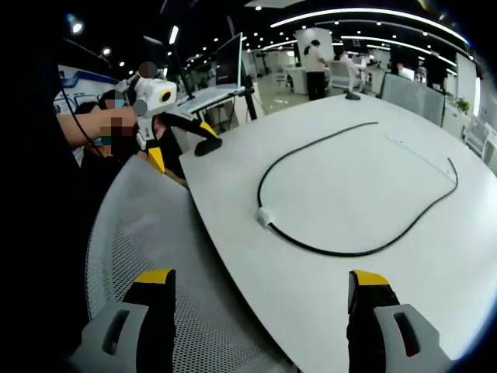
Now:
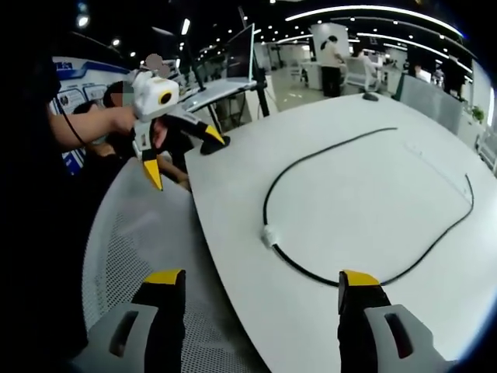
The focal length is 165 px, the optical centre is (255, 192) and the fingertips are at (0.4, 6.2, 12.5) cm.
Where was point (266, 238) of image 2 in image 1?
[262, 218]
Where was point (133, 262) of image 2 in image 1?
[138, 259]
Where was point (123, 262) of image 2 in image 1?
[128, 259]
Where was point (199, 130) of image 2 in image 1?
[195, 125]
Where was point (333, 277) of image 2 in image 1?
[327, 247]
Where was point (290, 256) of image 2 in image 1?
[284, 232]
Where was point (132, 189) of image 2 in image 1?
[133, 188]
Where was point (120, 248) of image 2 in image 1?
[124, 245]
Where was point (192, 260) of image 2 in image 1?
[196, 252]
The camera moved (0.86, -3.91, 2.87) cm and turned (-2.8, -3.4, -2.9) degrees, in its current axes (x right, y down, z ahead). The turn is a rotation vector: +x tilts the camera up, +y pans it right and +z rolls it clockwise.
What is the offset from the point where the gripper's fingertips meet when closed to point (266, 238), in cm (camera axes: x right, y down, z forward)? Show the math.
In image 1: (262, 218)
Lens distortion: small
With the camera's turn undone = (262, 218) rotated by (2.8, 3.4, 2.9) degrees = (271, 210)
Shift in y = 210 - 238 = -28 px
Pixels from centre = 210 - 192 = 18 px
Depth = (focal length · move down - pixels from centre · move ahead) / shift = (165 · (-3.91) - 18 · 2.87) / (-28) = (-645.15 - 51.66) / (-28) = -696.81 / (-28) = 24.9 cm
Right of the camera ≈ 1.6 cm
Down from the camera ≈ 7.1 cm
From the fingertips = (right, down, depth) - fingertips = (1.6, 7.1, 24.9) - (0.4, 6.2, 12.5) = (1.2, 0.9, 12.4) cm
If I closed now, would that point be between the fingertips? no
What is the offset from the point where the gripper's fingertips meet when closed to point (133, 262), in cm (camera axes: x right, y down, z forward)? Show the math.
In image 1: (138, 259)
Lens distortion: too large to triangulate
Depth ≈ 16.2 cm
Right of the camera ≈ -16.6 cm
Down from the camera ≈ 9.4 cm
From the fingertips = (right, down, depth) - fingertips = (-16.6, 9.4, 16.2) - (0.4, 6.2, 12.5) = (-17.0, 3.2, 3.7) cm
If I closed now, would that point be between the fingertips? no
